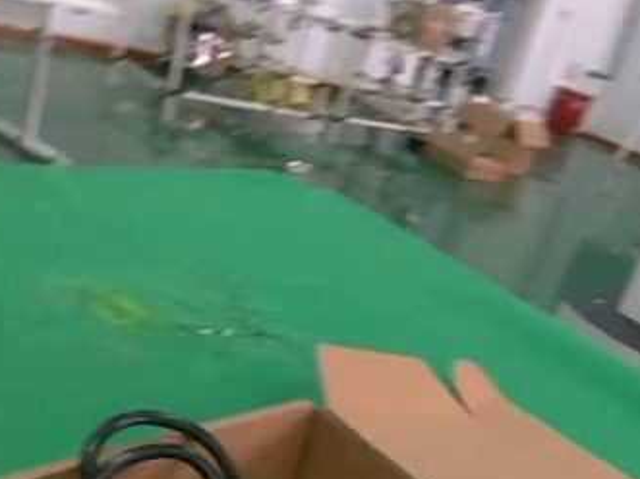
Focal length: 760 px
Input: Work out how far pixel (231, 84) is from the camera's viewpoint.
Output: 491.6 cm
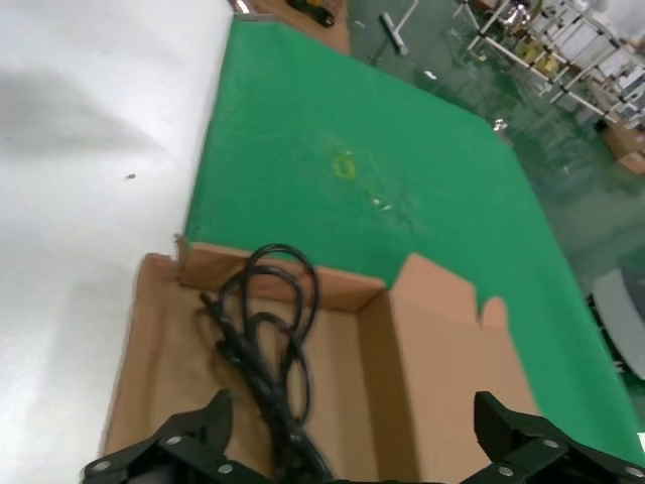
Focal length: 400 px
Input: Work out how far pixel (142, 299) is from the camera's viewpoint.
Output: 26.4 cm
